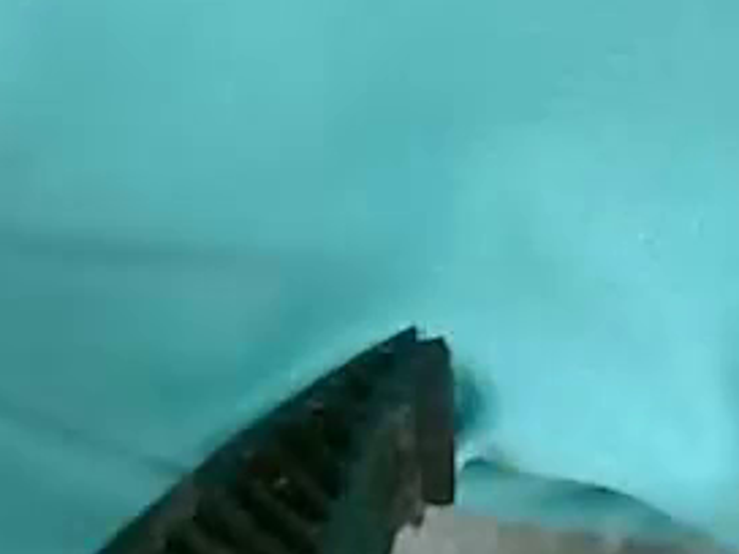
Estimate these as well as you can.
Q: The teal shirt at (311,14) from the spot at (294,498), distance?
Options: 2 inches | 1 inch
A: 2 inches
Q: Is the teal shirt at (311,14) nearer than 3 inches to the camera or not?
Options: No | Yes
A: No
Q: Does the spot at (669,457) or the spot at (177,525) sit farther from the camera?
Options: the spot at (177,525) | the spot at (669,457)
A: the spot at (669,457)
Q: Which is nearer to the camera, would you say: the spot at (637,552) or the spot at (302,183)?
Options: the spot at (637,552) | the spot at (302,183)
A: the spot at (302,183)
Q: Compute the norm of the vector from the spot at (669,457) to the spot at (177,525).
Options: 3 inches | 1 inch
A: 3 inches
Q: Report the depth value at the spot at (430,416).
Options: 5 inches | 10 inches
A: 5 inches
